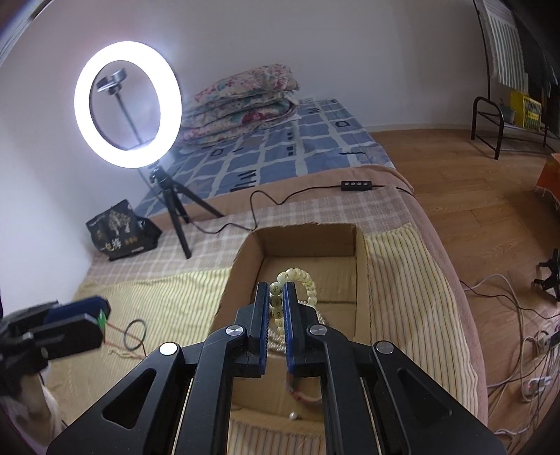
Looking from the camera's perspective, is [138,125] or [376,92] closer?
[138,125]

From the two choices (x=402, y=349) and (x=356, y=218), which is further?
(x=356, y=218)

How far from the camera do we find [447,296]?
213 mm

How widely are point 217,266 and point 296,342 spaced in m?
0.343

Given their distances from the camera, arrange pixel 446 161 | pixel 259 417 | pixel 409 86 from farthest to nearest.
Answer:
pixel 409 86, pixel 446 161, pixel 259 417

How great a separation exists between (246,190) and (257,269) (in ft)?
0.926

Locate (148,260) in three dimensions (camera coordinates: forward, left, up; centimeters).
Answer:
(47.8, 32.2, -7.0)

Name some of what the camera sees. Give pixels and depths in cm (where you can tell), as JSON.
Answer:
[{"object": "tripod", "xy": [169, 196], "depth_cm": 41.0}, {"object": "small pearl", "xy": [292, 416], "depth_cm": 17.6}, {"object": "cream bead bracelet", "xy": [297, 276]}, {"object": "black bag", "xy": [120, 231], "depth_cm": 47.8}]

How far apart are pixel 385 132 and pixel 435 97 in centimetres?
57.3

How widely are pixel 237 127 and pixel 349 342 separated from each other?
1.132 m

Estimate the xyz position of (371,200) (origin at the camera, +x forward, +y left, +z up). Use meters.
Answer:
(0.398, -0.191, 0.065)

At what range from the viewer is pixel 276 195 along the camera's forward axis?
506 millimetres

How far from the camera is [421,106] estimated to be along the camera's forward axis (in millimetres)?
1155

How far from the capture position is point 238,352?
0.069 m

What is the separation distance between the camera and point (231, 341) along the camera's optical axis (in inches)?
2.77

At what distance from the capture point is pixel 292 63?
1097 millimetres

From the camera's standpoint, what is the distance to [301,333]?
3.06 inches

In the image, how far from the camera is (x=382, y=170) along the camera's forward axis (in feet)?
1.553
